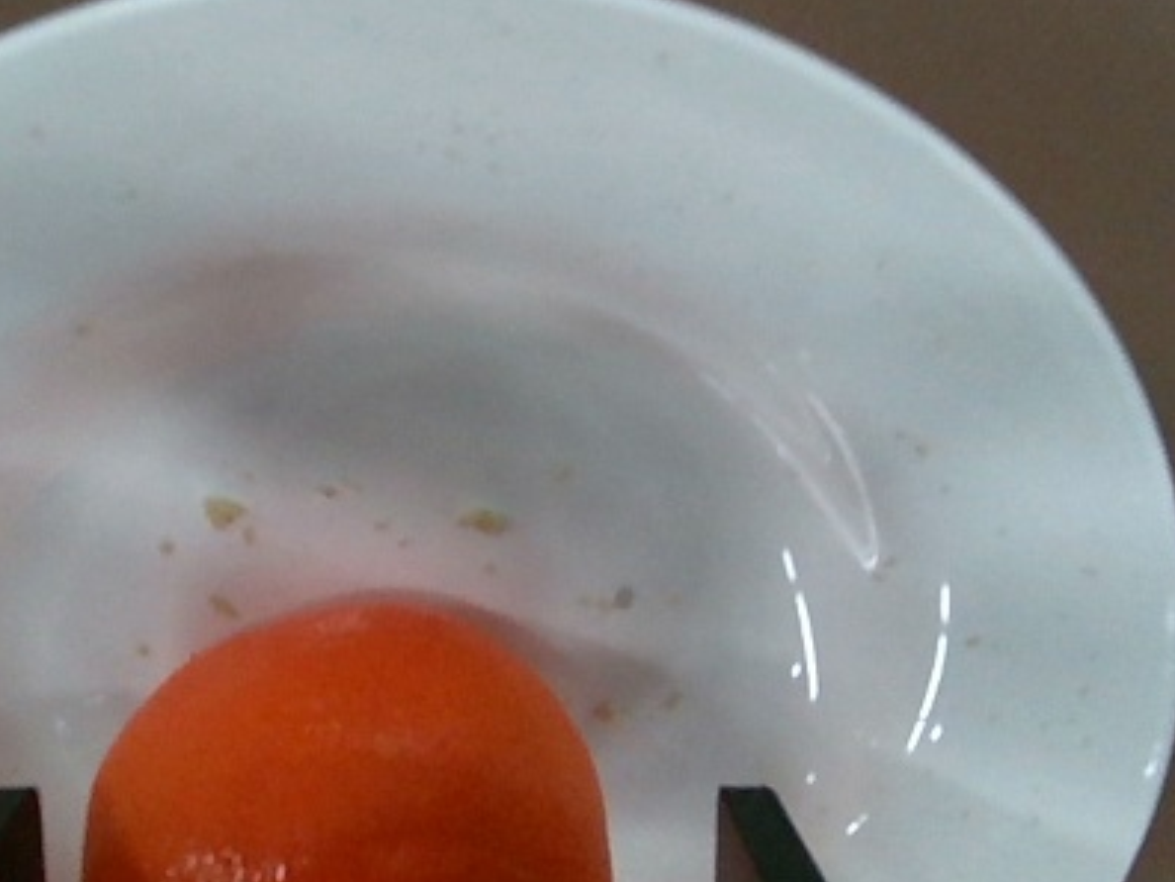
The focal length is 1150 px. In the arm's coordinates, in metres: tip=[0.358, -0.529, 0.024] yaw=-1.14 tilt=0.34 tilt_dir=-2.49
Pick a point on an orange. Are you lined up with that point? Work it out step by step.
Orange: pixel (348, 835)
Going straight down, the gripper lands at: (382, 813)
Gap right in the image ≈ -0.004 m
Gap up in the image ≈ 0.023 m
Image right, in the arm's axes = (cos(yaw), sin(yaw)) = (cos(-1.14), sin(-1.14)) = (0.418, -0.909)
Image up, in the arm's axes = (-sin(yaw), cos(yaw)) = (0.909, 0.418)
Move = gap right × image right + gap up × image up = -0.004 × (0.418, -0.909) + 0.023 × (0.909, 0.418) = (0.019, 0.013) m
Target = tip + move = (0.358, -0.529) + (0.019, 0.013) = (0.377, -0.516) m
Distance to move = √(0.019² + 0.013²) = 0.023 m
Lined up (within 0.02 m)? 0.023 ≥ 0.02, so no
